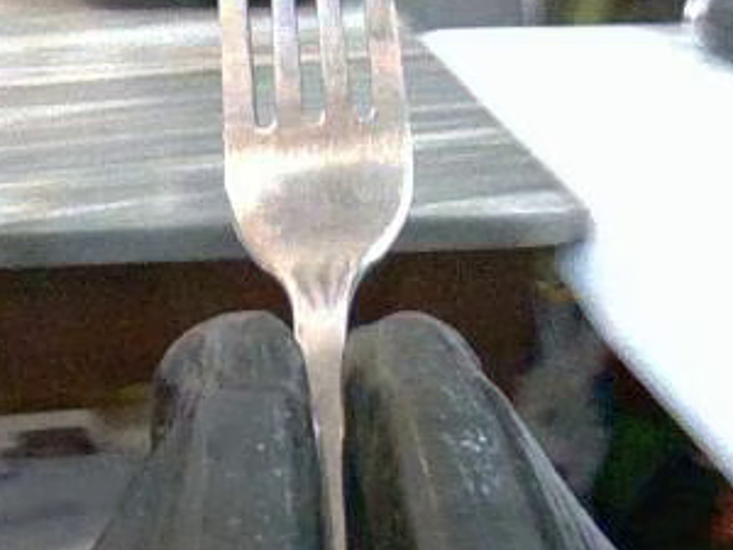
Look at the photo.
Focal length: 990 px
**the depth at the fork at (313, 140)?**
Seen from the camera, the fork at (313, 140) lies at a depth of 11.8 centimeters.

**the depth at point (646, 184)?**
Seen from the camera, point (646, 184) lies at a depth of 42.8 centimeters.

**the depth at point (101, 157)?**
Seen from the camera, point (101, 157) lies at a depth of 42.9 centimeters.

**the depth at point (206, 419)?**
Seen from the camera, point (206, 419) lies at a depth of 7.5 centimeters.

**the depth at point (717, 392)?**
Seen from the camera, point (717, 392) lies at a depth of 31.3 centimeters.

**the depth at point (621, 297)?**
Seen from the camera, point (621, 297) lies at a depth of 37.4 centimeters.

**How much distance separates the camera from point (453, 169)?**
Measured from the camera, point (453, 169) is 42.9 centimeters away.

